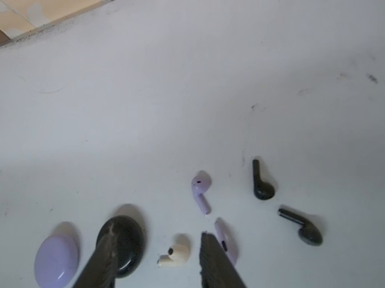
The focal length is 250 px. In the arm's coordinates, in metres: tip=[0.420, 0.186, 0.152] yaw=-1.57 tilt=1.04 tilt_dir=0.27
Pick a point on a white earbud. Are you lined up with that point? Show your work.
White earbud: at (175, 256)
Going straight down, the gripper lands at: (226, 253)
Gap right in the picture ≈ -0.041 m
Gap up in the picture ≈ -0.001 m
Picture right, in the arm's axes = (cos(yaw), sin(yaw)) = (cos(-1.57), sin(-1.57)) = (0.001, -1.000)
Picture up, in the arm's axes = (-sin(yaw), cos(yaw)) = (1.000, 0.001)
Move = gap right · picture right + gap up · picture up = -0.041 · (0.001, -1.000) + (-0.001) · (1.000, 0.001) = (-0.001, 0.041) m
Target = tip + move = (0.420, 0.186) + (-0.001, 0.041) = (0.419, 0.227) m
Length of the move = √((-0.001)² + 0.041²) = 0.041 m
Lined up (within 0.02 m)? 0.041 ≥ 0.02, so no
